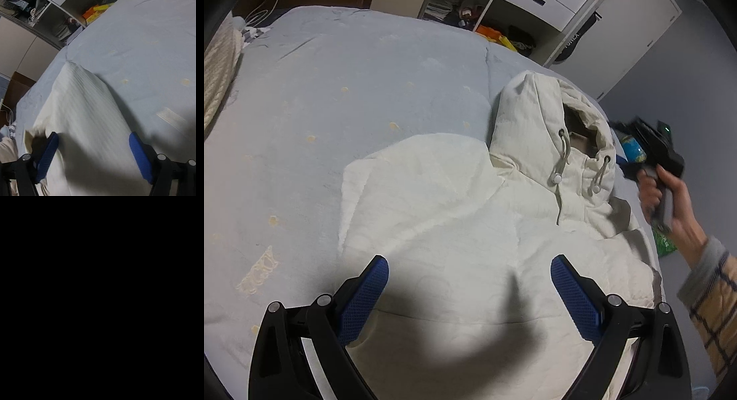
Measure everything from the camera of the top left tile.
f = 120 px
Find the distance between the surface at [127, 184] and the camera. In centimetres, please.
~9.4 cm

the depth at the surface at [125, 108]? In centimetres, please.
~19.7 cm

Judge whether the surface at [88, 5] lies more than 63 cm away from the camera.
yes

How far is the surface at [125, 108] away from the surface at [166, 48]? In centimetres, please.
~13.9 cm

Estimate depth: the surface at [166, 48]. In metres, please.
~0.176 m

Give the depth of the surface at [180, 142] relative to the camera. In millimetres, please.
~114 mm

